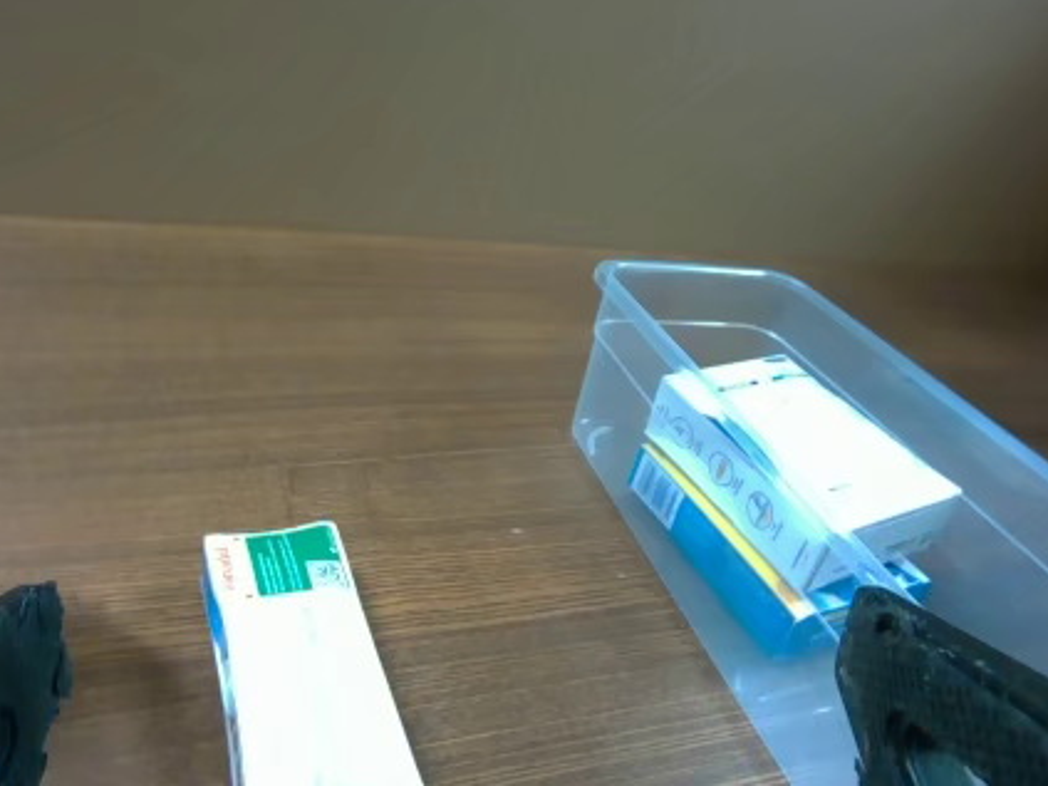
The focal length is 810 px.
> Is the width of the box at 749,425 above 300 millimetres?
no
